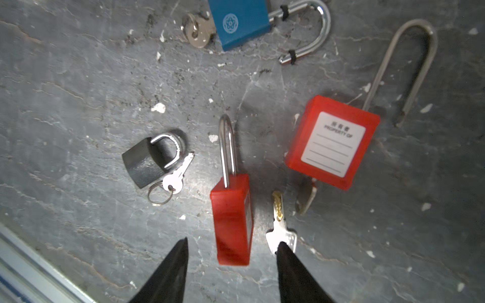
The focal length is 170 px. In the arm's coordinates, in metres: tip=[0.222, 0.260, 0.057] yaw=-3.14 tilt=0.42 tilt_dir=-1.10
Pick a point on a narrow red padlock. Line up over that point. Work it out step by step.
Narrow red padlock: at (232, 217)
Spot straight below the gripper: (233, 237)
Error right in the picture ≈ -0.001 m
Error up in the picture ≈ 0.012 m
Picture right, in the arm's axes = (cos(yaw), sin(yaw)) = (cos(-3.14), sin(-3.14)) = (-1.000, -0.002)
Picture up, in the arm's axes = (-sin(yaw), cos(yaw)) = (0.002, -1.000)
Move = error right × picture right + error up × picture up = -0.001 × (-1.000, -0.002) + 0.012 × (0.002, -1.000) = (0.001, -0.012) m
Goal = tip + move = (0.222, 0.260) + (0.001, -0.012) = (0.223, 0.248) m
Length of the move = √(0.001² + (-0.012)²) = 0.012 m
Lined up to begin with (within 0.02 m)? 0.012 < 0.02, so yes
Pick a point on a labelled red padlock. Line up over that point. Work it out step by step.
Labelled red padlock: at (332, 143)
Spot straight below the gripper: (233, 237)
Error right in the picture ≈ 0.058 m
Error up in the picture ≈ 0.054 m
Picture right, in the arm's axes = (cos(yaw), sin(yaw)) = (cos(-3.14), sin(-3.14)) = (-1.000, -0.002)
Picture up, in the arm's axes = (-sin(yaw), cos(yaw)) = (0.002, -1.000)
Move = error right × picture right + error up × picture up = 0.058 × (-1.000, -0.002) + 0.054 × (0.002, -1.000) = (-0.058, -0.054) m
Goal = tip + move = (0.222, 0.260) + (-0.058, -0.054) = (0.164, 0.206) m
Length of the move = √((-0.058)² + (-0.054)²) = 0.079 m
Lined up to begin with (within 0.02 m)? 0.079 ≥ 0.02, so no
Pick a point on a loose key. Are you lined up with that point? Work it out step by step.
Loose key: at (279, 228)
Spot straight below the gripper: (233, 237)
Error right in the picture ≈ 0.030 m
Error up in the picture ≈ -0.011 m, ignoring height (the point only appears above the landing spot because of the viewpoint)
Picture right, in the arm's axes = (cos(yaw), sin(yaw)) = (cos(-3.14), sin(-3.14)) = (-1.000, -0.002)
Picture up, in the arm's axes = (-sin(yaw), cos(yaw)) = (0.002, -1.000)
Move = error right × picture right + error up × picture up = 0.030 × (-1.000, -0.002) + (-0.011) × (0.002, -1.000) = (-0.030, 0.011) m
Goal = tip + move = (0.222, 0.260) + (-0.030, 0.011) = (0.192, 0.271) m
Length of the move = √((-0.030)² + 0.011²) = 0.032 m
Lined up (within 0.02 m)? 0.032 ≥ 0.02, so no
